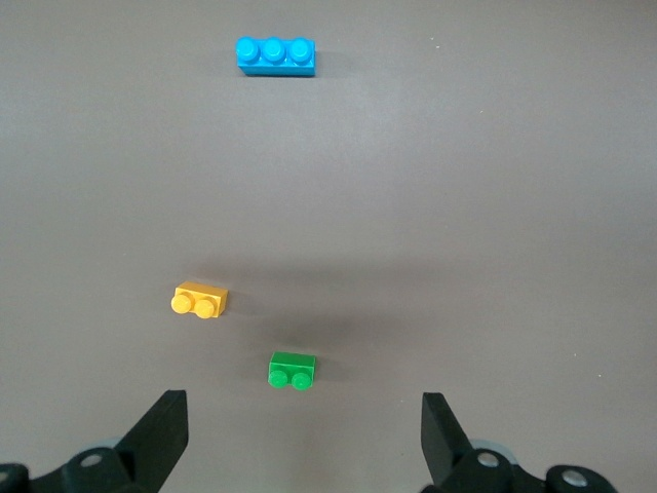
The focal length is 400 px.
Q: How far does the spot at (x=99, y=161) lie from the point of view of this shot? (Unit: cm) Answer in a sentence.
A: The camera's distance to the spot at (x=99, y=161) comes out to 54.2 cm.
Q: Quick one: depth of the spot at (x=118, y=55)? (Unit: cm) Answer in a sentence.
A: The spot at (x=118, y=55) is at a depth of 51.7 cm.
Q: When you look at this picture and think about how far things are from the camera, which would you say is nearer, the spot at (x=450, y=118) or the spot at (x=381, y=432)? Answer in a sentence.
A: Between the spot at (x=450, y=118) and the spot at (x=381, y=432), the one that comes first in depth is the spot at (x=450, y=118).
